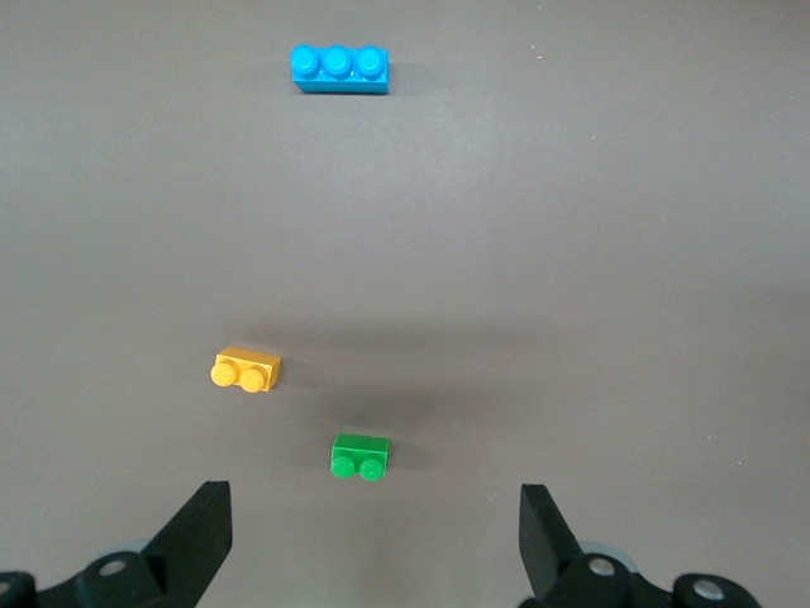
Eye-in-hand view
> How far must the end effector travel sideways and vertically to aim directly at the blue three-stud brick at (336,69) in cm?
6.0 centimetres left and 26.3 centimetres up, then it's aligned.
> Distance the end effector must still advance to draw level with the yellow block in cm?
It's 35.4 centimetres.
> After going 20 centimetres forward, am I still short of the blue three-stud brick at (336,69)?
Yes
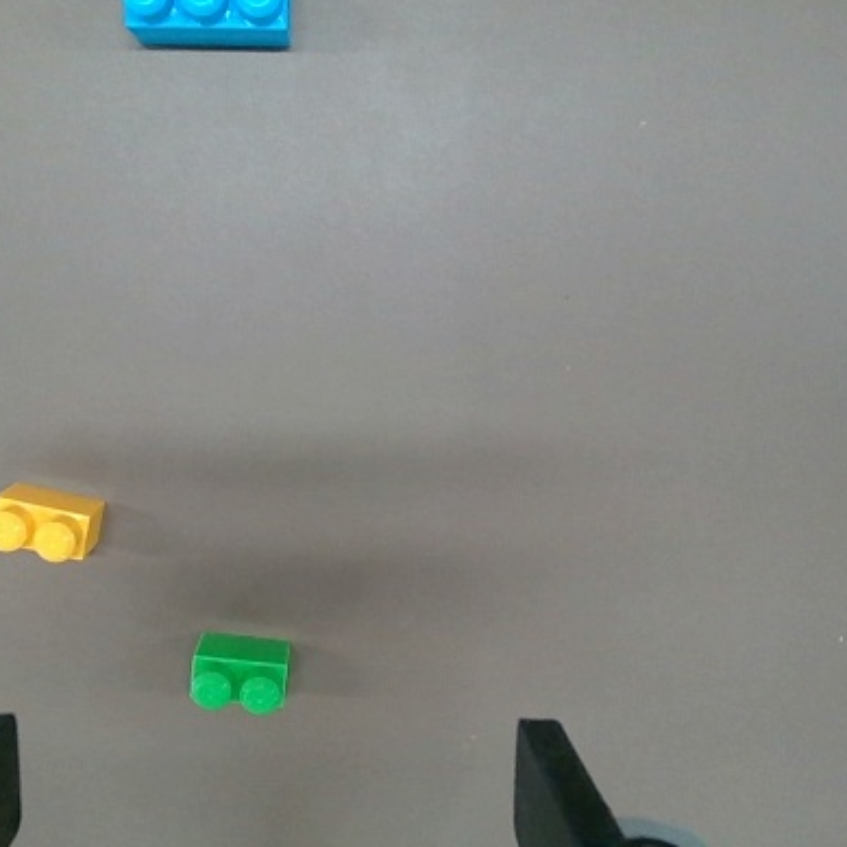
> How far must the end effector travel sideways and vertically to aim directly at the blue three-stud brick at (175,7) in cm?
7.5 centimetres left and 26.6 centimetres up, then it's aligned.
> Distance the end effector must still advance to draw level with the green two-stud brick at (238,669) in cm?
It's 37.5 centimetres.
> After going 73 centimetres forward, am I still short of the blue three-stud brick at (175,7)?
No
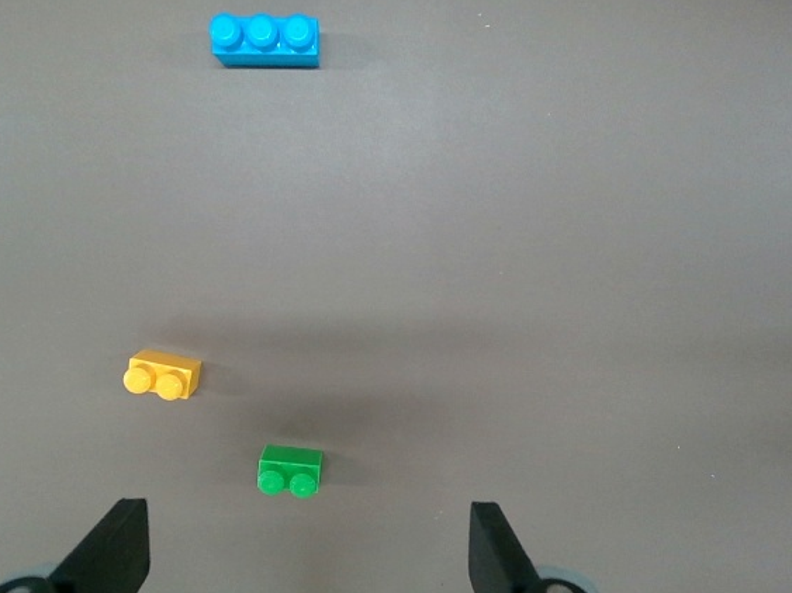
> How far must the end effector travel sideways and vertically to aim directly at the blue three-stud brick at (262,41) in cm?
6.2 centimetres left and 26.3 centimetres up, then it's aligned.
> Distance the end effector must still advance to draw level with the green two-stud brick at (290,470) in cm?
It's 37.4 centimetres.
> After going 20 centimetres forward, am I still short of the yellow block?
Yes
